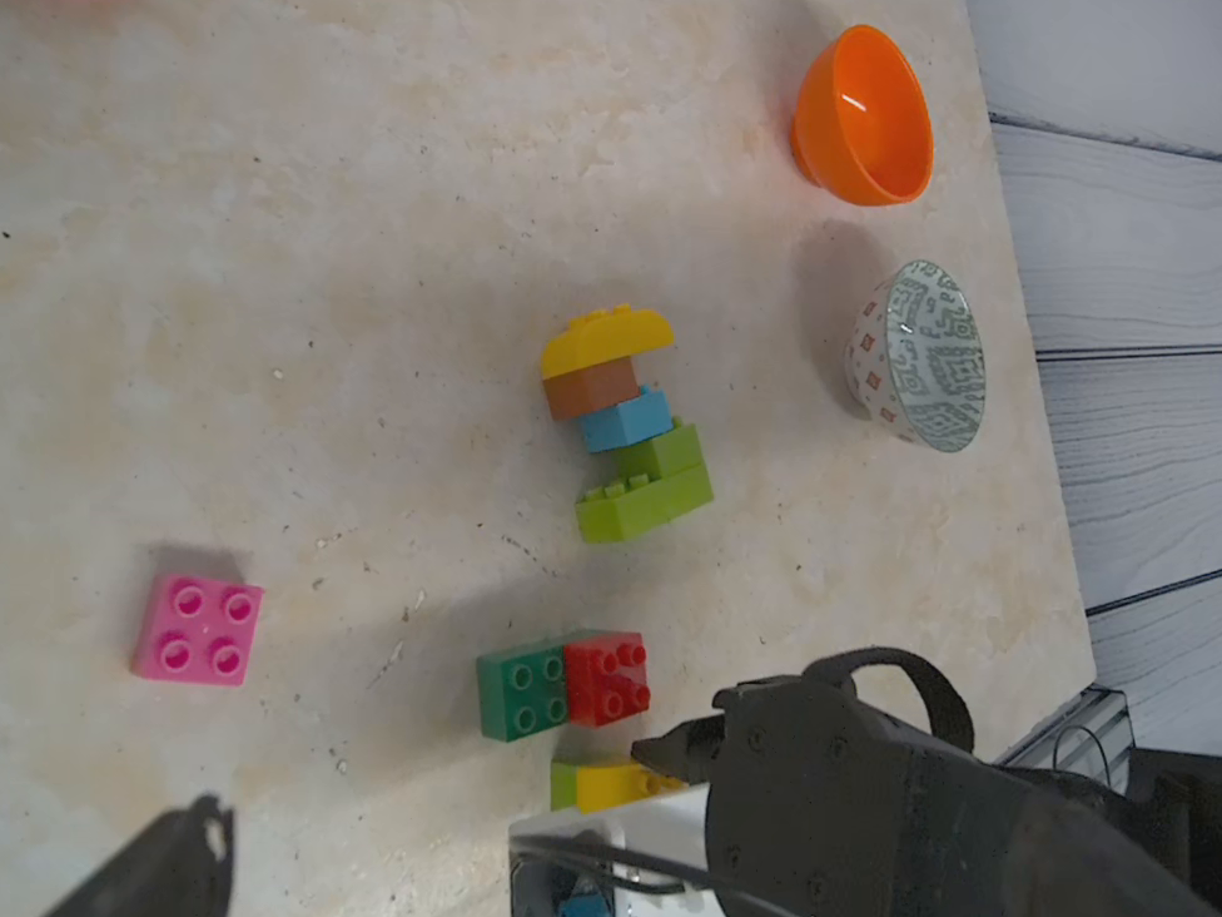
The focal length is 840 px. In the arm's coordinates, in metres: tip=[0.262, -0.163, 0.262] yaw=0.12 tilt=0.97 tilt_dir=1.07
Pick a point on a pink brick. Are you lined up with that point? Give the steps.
Pink brick: at (199, 629)
Spot straight below the gripper: (124, 683)
Gap right in the image ≈ 0.017 m
Gap up in the image ≈ 0.016 m
Image right, in the arm's axes = (cos(yaw), sin(yaw)) = (cos(0.12), sin(0.12)) = (0.993, 0.120)
Image up, in the arm's axes = (-sin(yaw), cos(yaw)) = (-0.120, 0.993)
Move = gap right × image right + gap up × image up = 0.017 × (0.993, 0.120) + 0.016 × (-0.120, 0.993) = (0.015, 0.018) m
Goal = tip + move = (0.262, -0.163) + (0.015, 0.018) = (0.277, -0.145) m
Length of the move = √(0.015² + 0.018²) = 0.023 m
Lined up (within 0.02 m)? 0.023 ≥ 0.02, so no
